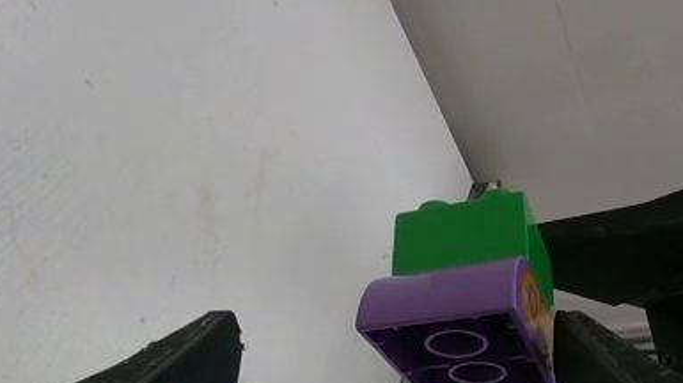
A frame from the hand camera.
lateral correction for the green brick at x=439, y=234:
right: 1 centimeter
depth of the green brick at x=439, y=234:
16 centimeters
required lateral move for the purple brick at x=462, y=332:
right
